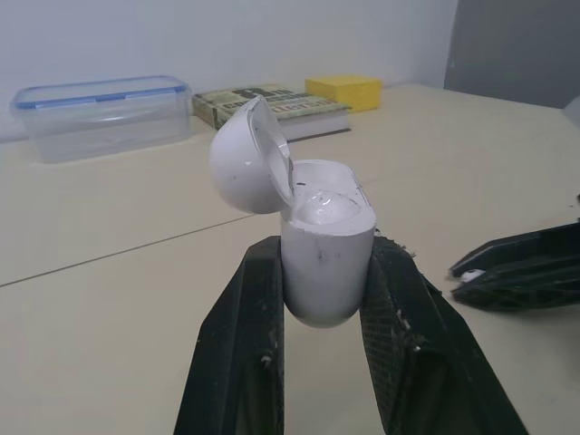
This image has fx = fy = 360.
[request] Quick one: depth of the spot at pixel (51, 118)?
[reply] 15.7 in
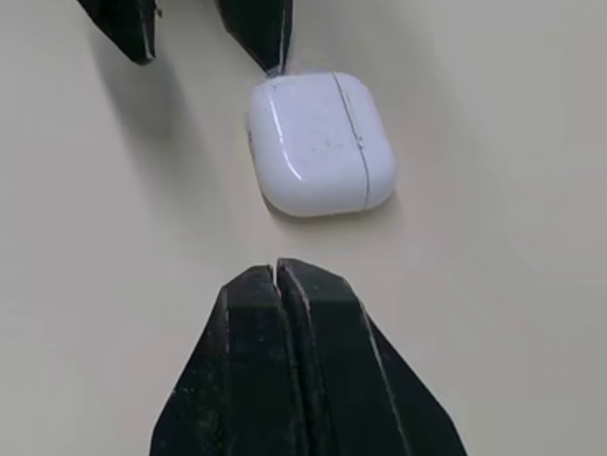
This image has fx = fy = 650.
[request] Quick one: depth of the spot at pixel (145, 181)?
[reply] 8.2 in
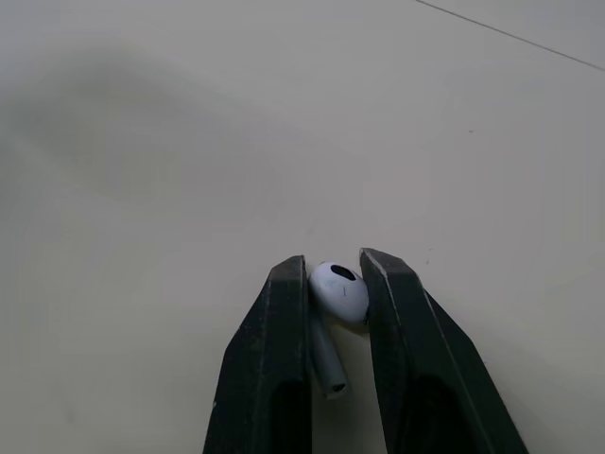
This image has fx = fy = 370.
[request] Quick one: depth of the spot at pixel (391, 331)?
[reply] 2.8 in
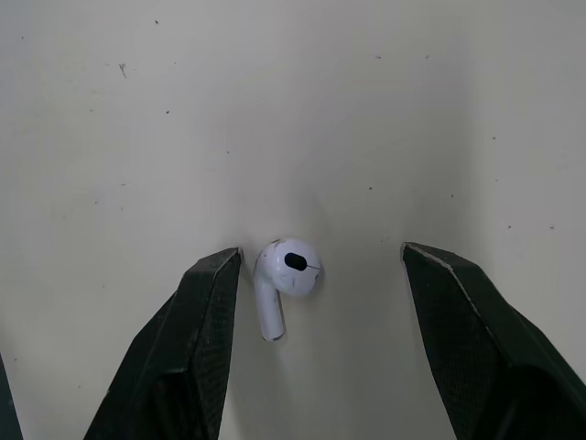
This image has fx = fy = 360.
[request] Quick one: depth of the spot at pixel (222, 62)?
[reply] 3.8 in
